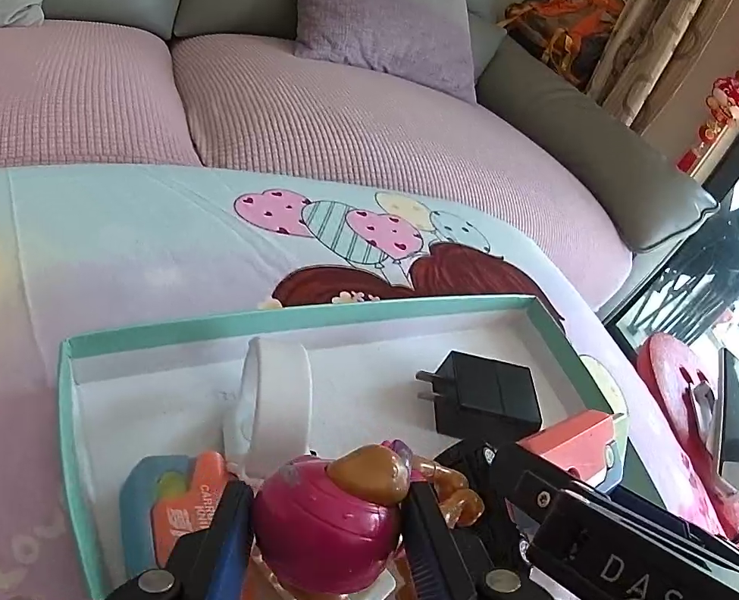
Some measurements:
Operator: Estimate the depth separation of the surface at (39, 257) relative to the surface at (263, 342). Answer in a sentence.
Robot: The surface at (39, 257) sits 40 mm further back.
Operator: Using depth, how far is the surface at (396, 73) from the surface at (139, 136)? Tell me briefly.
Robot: Estimated: 566 mm.
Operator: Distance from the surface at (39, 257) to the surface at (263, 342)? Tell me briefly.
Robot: Roughly 149 mm.
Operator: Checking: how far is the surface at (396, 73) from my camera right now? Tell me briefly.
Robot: Looks like 792 mm.
